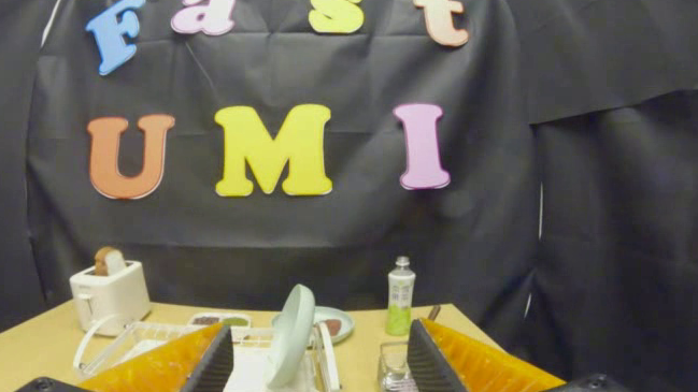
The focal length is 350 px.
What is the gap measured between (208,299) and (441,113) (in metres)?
0.973

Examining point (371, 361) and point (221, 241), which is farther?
point (221, 241)

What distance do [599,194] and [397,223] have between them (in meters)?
0.610

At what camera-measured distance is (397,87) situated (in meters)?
1.023

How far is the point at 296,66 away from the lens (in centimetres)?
98.1

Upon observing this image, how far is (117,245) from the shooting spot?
2.937ft

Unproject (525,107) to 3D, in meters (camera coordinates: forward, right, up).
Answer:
(1.052, 0.616, 0.344)

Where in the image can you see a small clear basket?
(394, 376)

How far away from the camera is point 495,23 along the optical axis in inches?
41.27

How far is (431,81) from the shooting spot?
1035mm

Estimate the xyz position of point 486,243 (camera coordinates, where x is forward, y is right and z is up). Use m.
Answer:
(1.048, 0.445, -0.175)

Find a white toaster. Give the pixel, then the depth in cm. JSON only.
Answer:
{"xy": [110, 295], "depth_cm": 58.3}

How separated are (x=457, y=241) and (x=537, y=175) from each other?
1.256 feet

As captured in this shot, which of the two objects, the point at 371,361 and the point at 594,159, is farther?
the point at 594,159

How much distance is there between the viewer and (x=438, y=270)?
1.040 metres

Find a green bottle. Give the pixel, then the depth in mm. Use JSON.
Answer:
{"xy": [400, 298], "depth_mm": 729}

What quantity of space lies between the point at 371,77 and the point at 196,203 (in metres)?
0.687

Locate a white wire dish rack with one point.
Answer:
(325, 380)

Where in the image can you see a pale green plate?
(290, 336)

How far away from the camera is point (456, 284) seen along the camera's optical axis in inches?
41.09

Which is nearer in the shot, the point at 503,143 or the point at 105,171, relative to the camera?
the point at 105,171

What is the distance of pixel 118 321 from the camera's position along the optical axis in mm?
595
